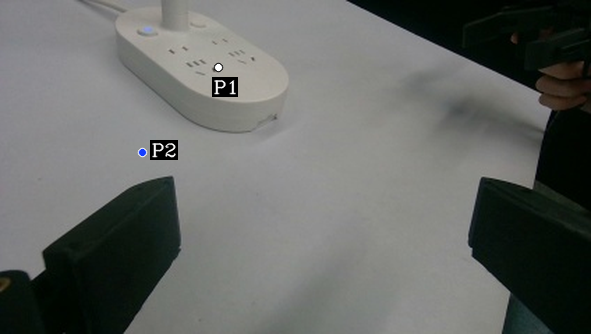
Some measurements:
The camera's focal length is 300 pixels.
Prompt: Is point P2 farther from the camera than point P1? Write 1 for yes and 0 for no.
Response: 0

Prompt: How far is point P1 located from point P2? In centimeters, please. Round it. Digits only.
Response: 9

